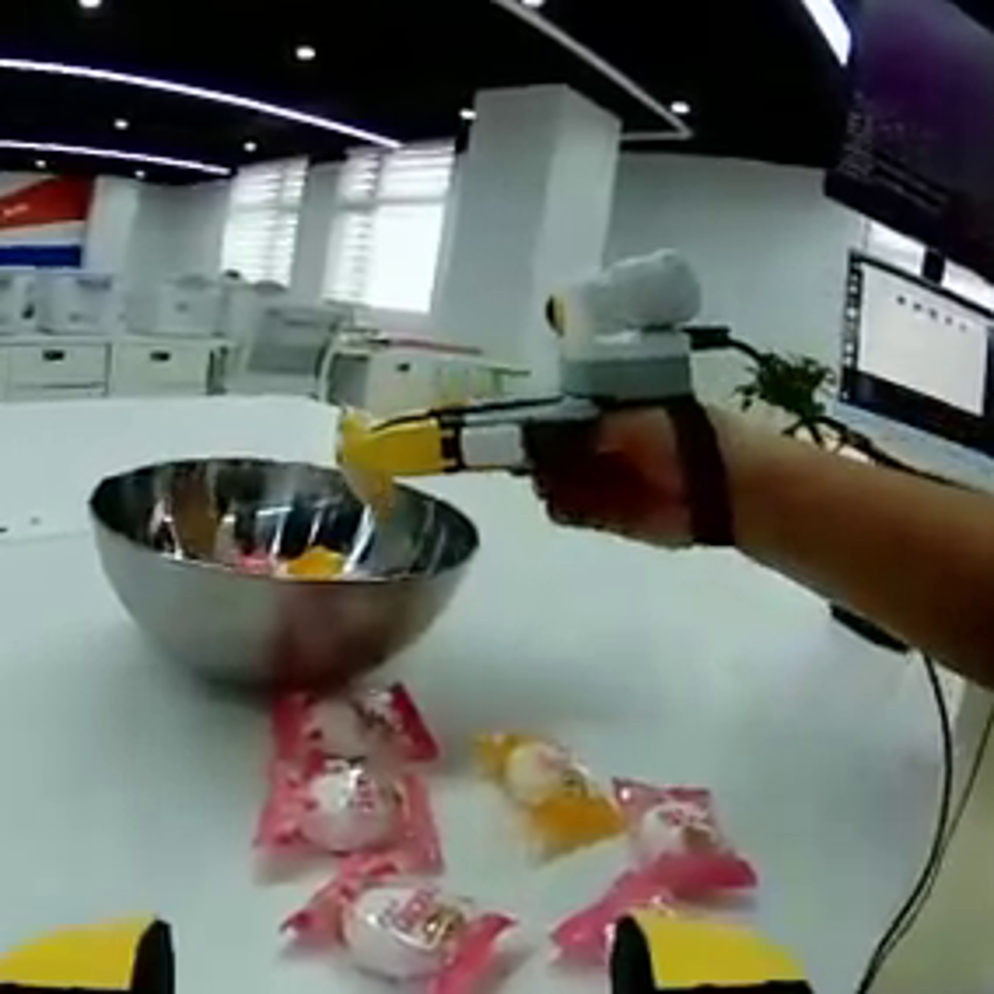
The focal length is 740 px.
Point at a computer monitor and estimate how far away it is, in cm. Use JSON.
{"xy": [936, 365], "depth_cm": 79.5}
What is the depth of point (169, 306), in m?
2.475
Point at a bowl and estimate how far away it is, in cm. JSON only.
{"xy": [180, 526], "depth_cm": 41.8}
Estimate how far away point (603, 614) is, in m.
0.548
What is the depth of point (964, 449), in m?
0.802
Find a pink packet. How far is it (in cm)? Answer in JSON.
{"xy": [677, 838], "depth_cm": 27.2}
